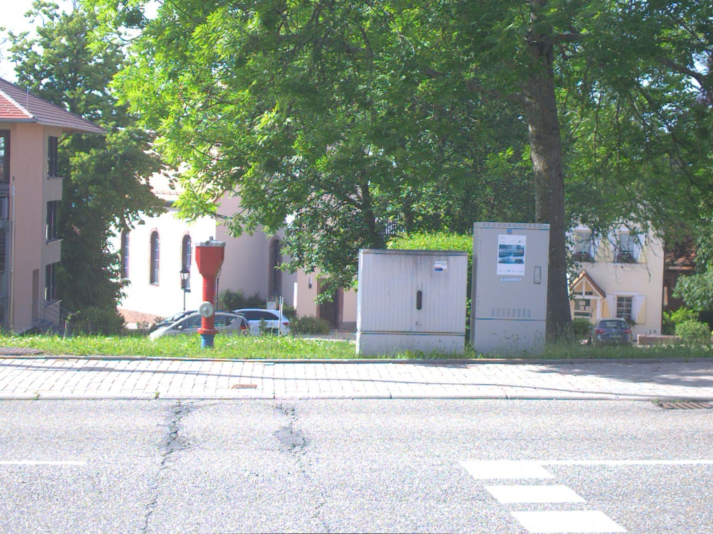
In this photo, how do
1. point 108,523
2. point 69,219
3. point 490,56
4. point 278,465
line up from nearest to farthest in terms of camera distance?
point 108,523
point 278,465
point 490,56
point 69,219

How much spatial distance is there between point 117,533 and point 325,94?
8577mm

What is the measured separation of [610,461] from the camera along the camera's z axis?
10.2m

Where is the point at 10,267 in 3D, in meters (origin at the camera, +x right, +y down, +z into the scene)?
(-15.62, 0.03, 68.58)

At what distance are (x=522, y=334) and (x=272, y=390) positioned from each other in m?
3.51

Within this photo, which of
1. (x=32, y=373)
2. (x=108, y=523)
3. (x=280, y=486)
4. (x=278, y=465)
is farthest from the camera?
(x=32, y=373)

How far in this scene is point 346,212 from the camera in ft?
92.6

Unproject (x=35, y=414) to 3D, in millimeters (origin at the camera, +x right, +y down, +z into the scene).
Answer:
(-2539, 1164, 12055)

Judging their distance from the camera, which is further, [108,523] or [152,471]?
[152,471]

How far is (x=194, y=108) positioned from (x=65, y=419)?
7.11m

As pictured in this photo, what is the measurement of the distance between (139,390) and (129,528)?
18.8 ft

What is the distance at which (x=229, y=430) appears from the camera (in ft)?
37.4

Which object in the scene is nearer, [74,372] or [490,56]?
[74,372]

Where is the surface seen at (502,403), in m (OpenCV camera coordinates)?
(1.26, 1.18, 13.20)

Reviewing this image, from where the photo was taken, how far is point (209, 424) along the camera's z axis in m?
11.6

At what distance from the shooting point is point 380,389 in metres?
13.8

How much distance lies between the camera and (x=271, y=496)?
8784 millimetres

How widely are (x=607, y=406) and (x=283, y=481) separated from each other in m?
4.67

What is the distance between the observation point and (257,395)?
1326 cm

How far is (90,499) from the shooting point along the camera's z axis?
8.59 metres

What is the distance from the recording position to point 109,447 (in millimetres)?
10584

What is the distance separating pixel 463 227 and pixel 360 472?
61.6ft

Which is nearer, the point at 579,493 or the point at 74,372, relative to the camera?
the point at 579,493
